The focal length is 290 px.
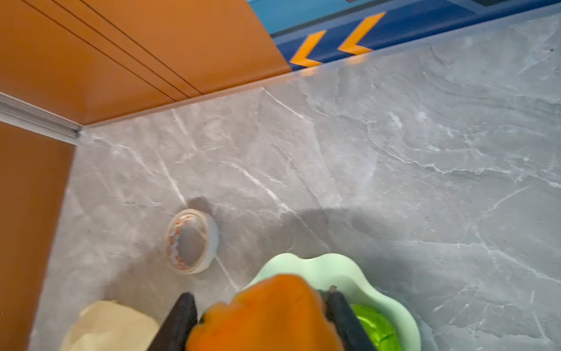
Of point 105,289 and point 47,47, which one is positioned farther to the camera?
point 105,289

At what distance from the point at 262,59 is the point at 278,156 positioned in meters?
0.162

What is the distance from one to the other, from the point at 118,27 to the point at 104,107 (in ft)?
0.977

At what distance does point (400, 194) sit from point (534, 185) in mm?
133

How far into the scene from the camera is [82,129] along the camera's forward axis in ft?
2.330

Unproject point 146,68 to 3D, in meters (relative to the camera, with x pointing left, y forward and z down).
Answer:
(0.245, 0.504, -0.183)

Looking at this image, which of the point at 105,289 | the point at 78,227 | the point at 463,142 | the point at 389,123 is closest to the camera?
the point at 463,142

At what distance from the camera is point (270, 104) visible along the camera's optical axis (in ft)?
1.614

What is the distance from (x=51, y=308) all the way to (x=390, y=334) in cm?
65.3

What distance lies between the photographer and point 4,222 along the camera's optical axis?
0.622m

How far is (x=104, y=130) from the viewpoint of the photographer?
669 millimetres

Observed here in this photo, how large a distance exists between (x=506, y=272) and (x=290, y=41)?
1.249 feet

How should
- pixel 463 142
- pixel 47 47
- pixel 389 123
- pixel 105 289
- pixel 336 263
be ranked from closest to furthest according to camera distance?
pixel 336 263 → pixel 463 142 → pixel 389 123 → pixel 47 47 → pixel 105 289

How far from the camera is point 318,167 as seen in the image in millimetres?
434

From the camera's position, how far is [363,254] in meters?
0.384

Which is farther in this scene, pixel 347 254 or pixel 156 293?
pixel 156 293

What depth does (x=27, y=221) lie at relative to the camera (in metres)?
0.657

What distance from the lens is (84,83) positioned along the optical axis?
0.554 meters

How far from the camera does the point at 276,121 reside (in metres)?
0.480

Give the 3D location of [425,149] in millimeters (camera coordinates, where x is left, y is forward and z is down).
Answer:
(-184, 379, -33)

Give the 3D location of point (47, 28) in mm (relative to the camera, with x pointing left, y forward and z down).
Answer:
(357, 410, -210)

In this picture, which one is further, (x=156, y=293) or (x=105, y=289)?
(x=105, y=289)

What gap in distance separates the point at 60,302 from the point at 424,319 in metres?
0.655
